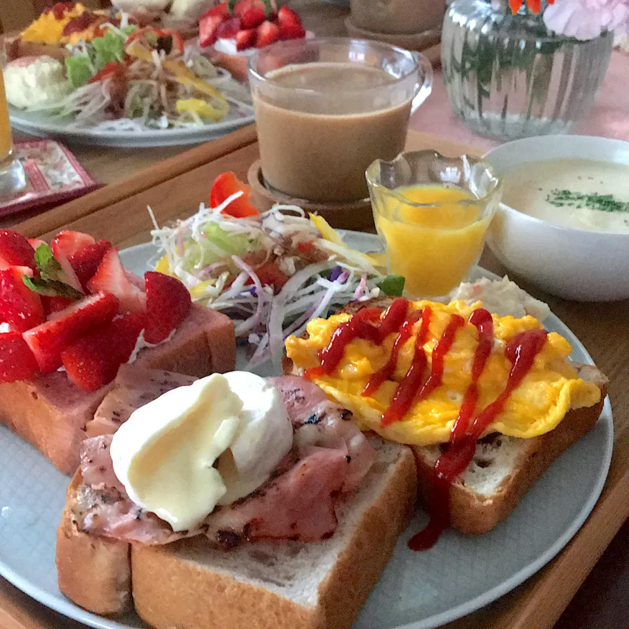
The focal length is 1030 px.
### does the background plate at column 126, row 136 sit closer to the lens than the thick white bread at column 497, row 459 does
a. No b. Yes
a.

### Looking at this photo, is the spot at pixel column 557, row 401 or the spot at pixel column 236, row 27 farther from where the picture was taken?
a. the spot at pixel column 236, row 27 b. the spot at pixel column 557, row 401
a.

### does the toast slice at column 247, row 567 sit further than 100 millimeters away from the lens
a. Yes b. No
a.

### What's the straight distance from the scrambled egg at column 448, row 398 over to the thick white bread at column 497, row 459?
a. 62 millimeters b. 28 millimeters c. 137 millimeters d. 13 millimeters
b.

### How much farther into the scene does the shredded cabbage at column 245, row 263 lie than the spot at pixel column 540, row 431?
a. 241 millimeters b. 132 millimeters
b.

### Along the viewing direction, how far away is the ham slice at column 252, row 515?
a. 164 millimeters b. 327 millimeters c. 82 millimeters
b.

